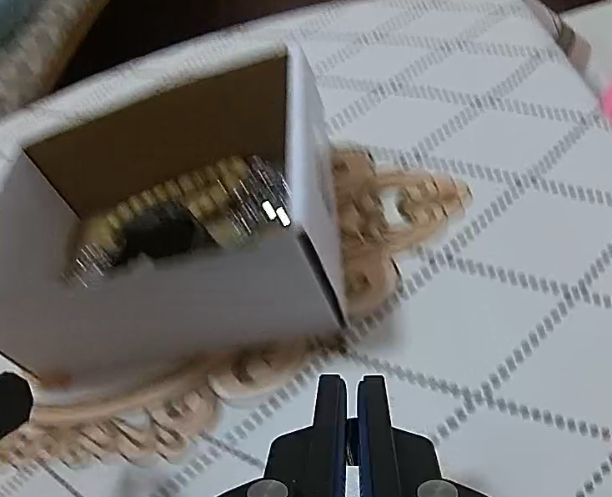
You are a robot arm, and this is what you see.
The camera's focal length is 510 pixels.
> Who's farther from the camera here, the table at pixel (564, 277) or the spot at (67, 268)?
The spot at (67, 268)
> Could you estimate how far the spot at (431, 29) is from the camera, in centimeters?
33.3 centimeters
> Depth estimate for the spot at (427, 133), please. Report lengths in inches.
10.7 inches
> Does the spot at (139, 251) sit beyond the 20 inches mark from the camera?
No
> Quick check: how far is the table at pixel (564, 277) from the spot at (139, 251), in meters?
0.202 meters
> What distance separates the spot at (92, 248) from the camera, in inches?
11.4 inches
